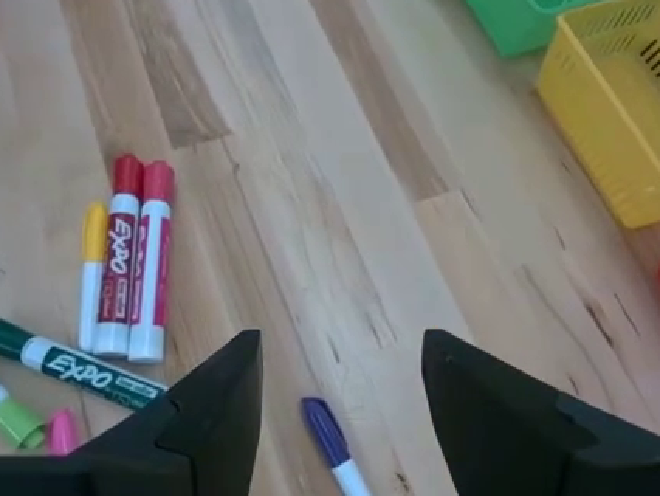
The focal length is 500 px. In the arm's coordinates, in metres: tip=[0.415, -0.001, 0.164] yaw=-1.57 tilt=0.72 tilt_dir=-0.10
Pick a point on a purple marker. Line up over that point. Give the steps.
Purple marker: at (318, 417)
Going straight down, the gripper lands at: (285, 407)
Error right in the picture ~ 0.016 m
Error up in the picture ~ -0.006 m
Picture right, in the arm's axes = (cos(yaw), sin(yaw)) = (cos(-1.57), sin(-1.57)) = (0.001, -1.000)
Picture up, in the arm's axes = (-sin(yaw), cos(yaw)) = (1.000, 0.001)
Move = error right * picture right + error up * picture up = 0.016 * (0.001, -1.000) + (-0.006) * (1.000, 0.001) = (-0.006, -0.016) m
Target = tip + move = (0.415, -0.001) + (-0.006, -0.016) = (0.409, -0.017) m
Distance to move = sqrt((-0.006)**2 + (-0.016)**2) = 0.017 m
Lined up before the move (within 0.02 m)? 0.017 < 0.02, so yes
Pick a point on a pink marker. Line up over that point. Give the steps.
Pink marker: at (149, 287)
Going straight down, the gripper lands at: (285, 407)
Error right in the picture ~ -0.077 m
Error up in the picture ~ 0.061 m
Picture right, in the arm's axes = (cos(yaw), sin(yaw)) = (cos(-1.57), sin(-1.57)) = (0.001, -1.000)
Picture up, in the arm's axes = (-sin(yaw), cos(yaw)) = (1.000, 0.001)
Move = error right * picture right + error up * picture up = -0.077 * (0.001, -1.000) + 0.061 * (1.000, 0.001) = (0.061, 0.077) m
Target = tip + move = (0.415, -0.001) + (0.061, 0.077) = (0.476, 0.076) m
Distance to move = sqrt(0.061**2 + 0.077**2) = 0.098 m
Lined up before the move (within 0.02 m)? 0.098 >= 0.02, so no
